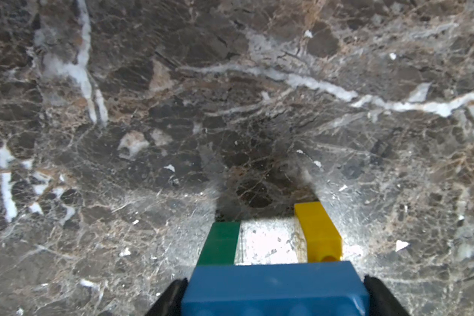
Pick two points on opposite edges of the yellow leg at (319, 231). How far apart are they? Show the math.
Physical size ≈ 1.6 cm
Endpoints: (304, 236), (335, 227)
Size in pixels = √((335 - 304)² + (236 - 227)²) = 32 px
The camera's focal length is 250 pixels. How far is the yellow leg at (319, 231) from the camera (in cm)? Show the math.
Depth = focal length × physical size / size in pixels = 250 × 1.6 / 32 = 12.5 cm
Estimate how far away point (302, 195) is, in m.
0.145
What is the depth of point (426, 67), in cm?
13.7
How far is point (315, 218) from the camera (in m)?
0.129
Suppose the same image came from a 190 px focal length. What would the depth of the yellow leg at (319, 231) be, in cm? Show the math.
Depth = focal length × physical size / size in pixels = 190 × 1.6 / 32 = 9.5 cm
